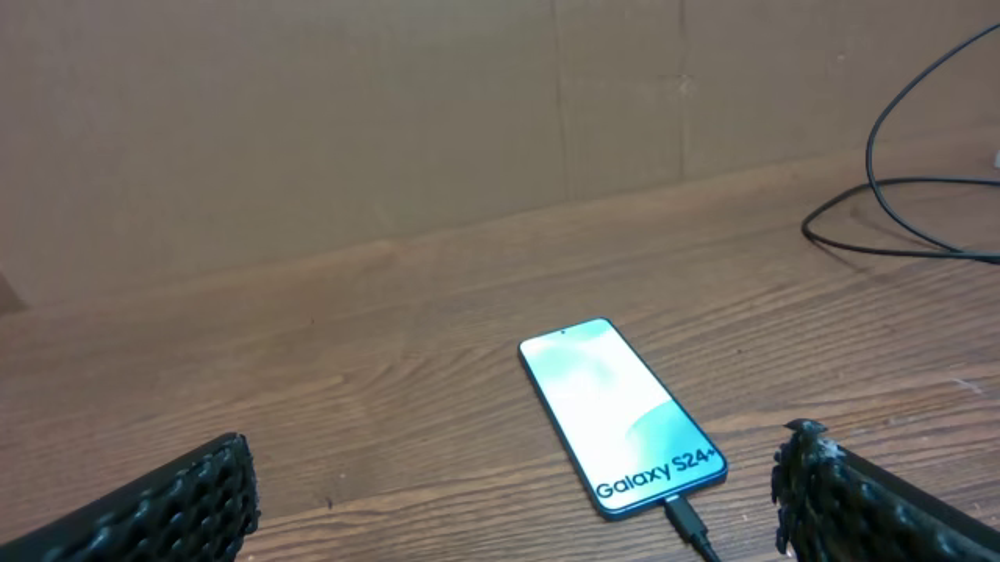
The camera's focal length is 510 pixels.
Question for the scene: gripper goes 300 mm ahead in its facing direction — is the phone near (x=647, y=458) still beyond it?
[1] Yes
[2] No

[2]

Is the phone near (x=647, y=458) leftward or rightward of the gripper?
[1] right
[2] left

[1]

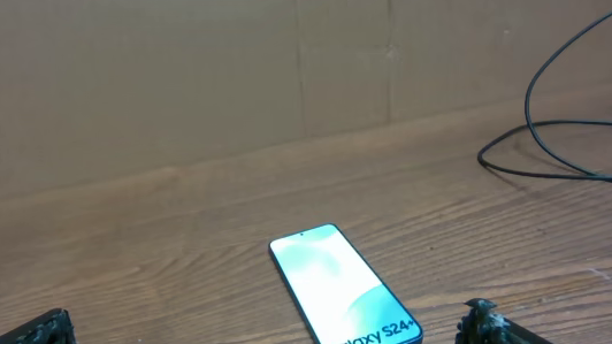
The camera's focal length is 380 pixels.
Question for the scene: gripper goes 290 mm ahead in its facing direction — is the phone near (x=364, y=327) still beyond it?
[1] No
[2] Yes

[1]

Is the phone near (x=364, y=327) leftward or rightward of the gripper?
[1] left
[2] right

[2]

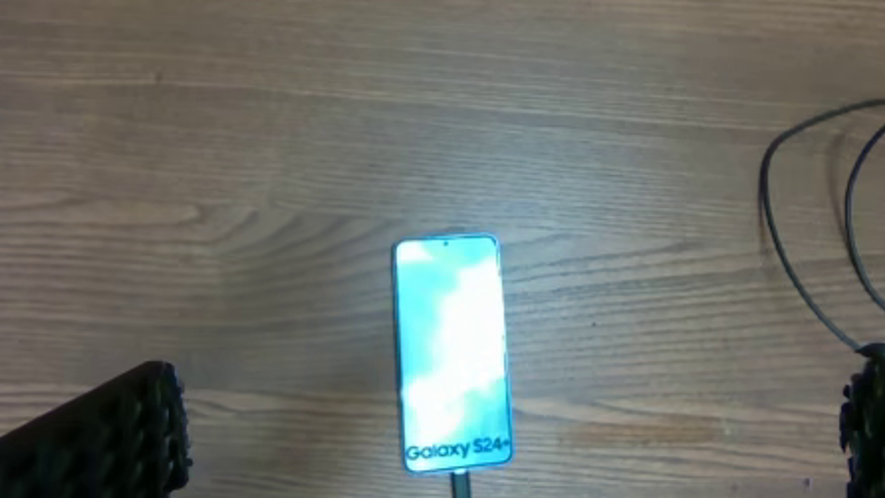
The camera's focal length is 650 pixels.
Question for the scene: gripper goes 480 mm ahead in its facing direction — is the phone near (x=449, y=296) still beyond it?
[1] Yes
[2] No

[2]

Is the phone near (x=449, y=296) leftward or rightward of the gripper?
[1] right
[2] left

[2]

